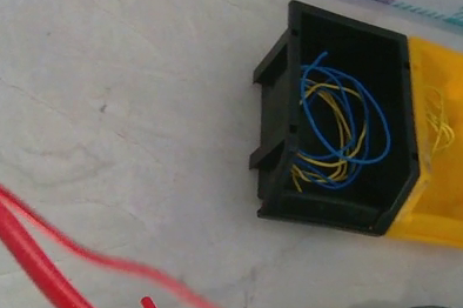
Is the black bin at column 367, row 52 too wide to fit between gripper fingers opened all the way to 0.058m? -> Yes.
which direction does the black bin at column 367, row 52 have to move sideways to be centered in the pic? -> Left.
